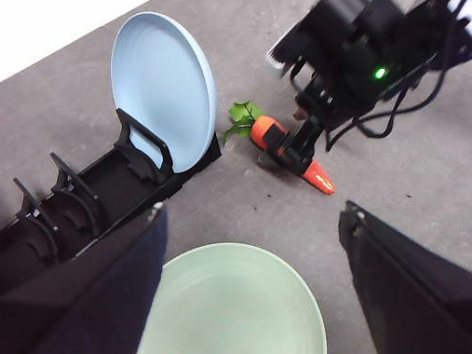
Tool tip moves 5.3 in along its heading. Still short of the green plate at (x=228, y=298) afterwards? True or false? true
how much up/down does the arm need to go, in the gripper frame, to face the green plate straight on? down by 9.6 in
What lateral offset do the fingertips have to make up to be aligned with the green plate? left by 1.1 in
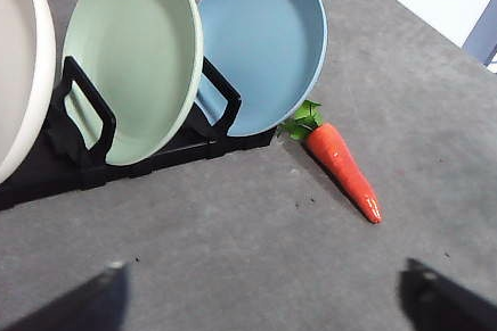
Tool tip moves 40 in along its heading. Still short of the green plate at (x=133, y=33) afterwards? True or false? false
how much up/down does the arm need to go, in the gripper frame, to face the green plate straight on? up by 0.9 in
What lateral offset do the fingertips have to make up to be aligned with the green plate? left by 5.2 in
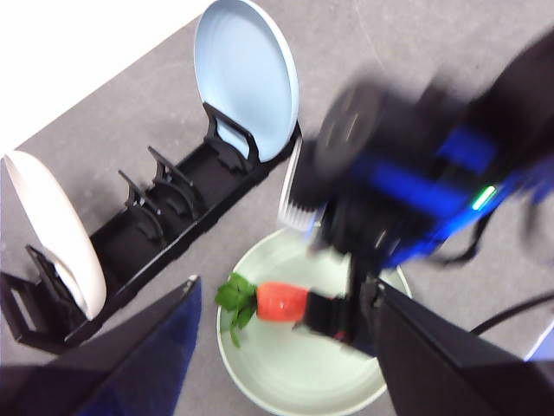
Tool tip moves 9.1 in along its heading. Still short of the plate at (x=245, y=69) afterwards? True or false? true
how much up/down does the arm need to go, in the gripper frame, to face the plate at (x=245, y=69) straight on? up by 2.4 in
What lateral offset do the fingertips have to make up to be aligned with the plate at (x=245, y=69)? left by 1.9 in
